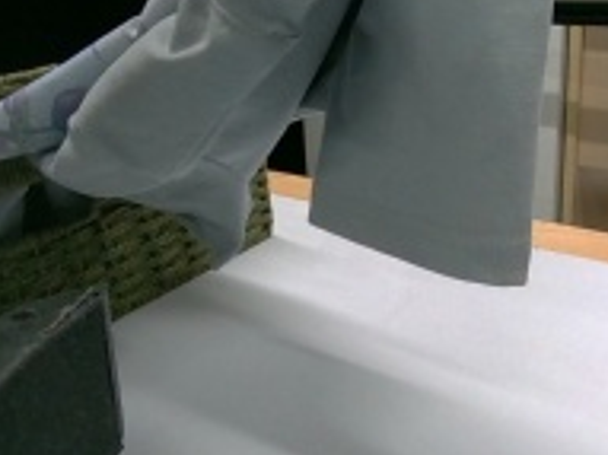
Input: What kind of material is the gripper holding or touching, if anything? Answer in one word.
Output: Fabric
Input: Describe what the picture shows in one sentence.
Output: Grey fabric hangs over a woven basket on a white surface, with a dark angular object in the lower left corner.
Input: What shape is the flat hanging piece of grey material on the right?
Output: Roughly rectangular
Input: Which of point [409, 278] or point [113, 135] is the shorter distance from the camera?
Output: point [113, 135]
Input: How far would I have to move to get from the point at [418, 58] to point [409, 278] in a straight line in metres?
Output: approx. 0.217 metres
Input: Need to know the nearer one: point [396, 389] or point [440, 125].
Output: point [440, 125]
Input: Which one is more in the foreground, the point at [418, 58] or point [256, 450]?
Output: the point at [418, 58]
